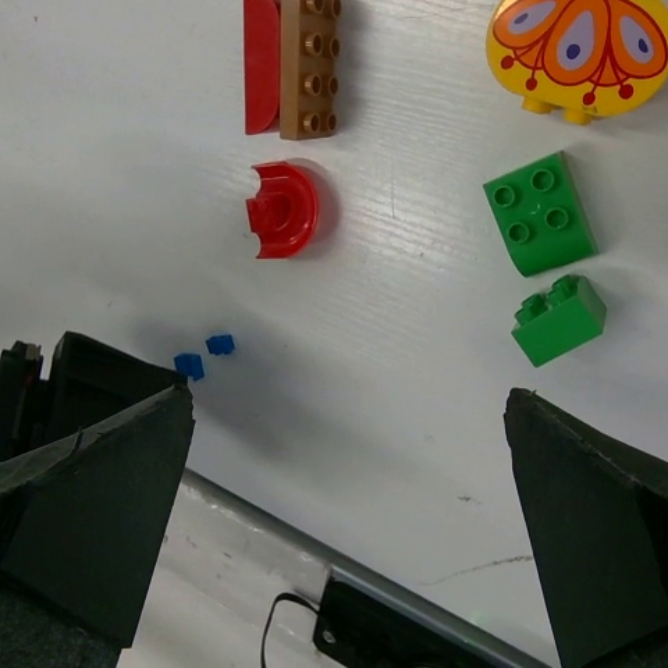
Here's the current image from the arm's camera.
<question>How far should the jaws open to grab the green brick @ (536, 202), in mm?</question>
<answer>32</answer>
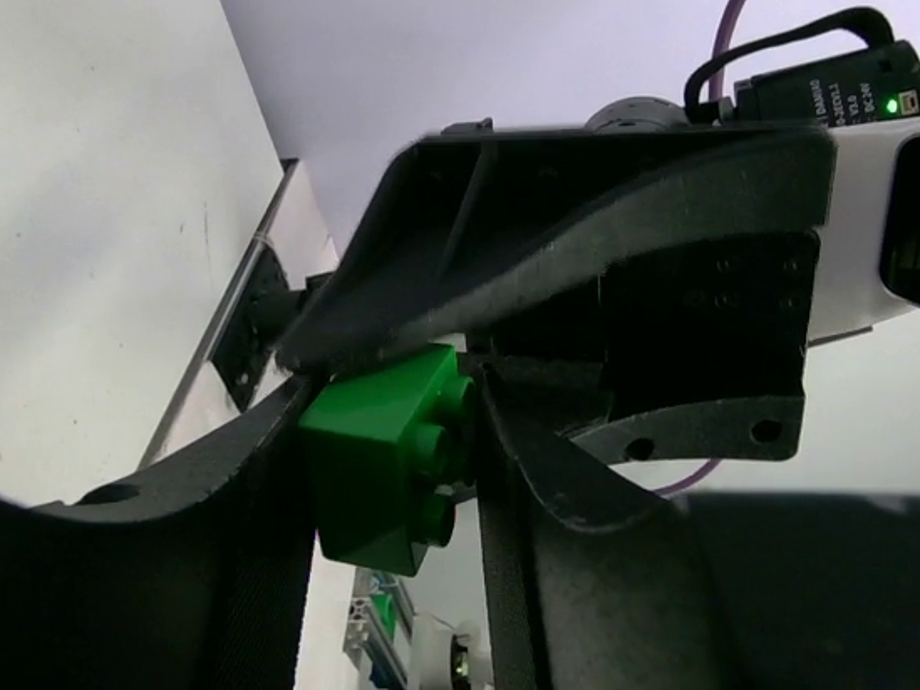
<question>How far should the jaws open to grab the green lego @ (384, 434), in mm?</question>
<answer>31</answer>
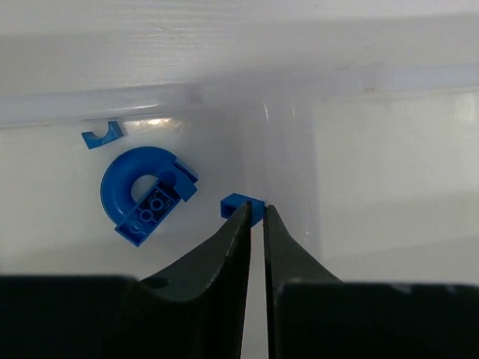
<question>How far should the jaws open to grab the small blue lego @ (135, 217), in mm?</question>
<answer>46</answer>
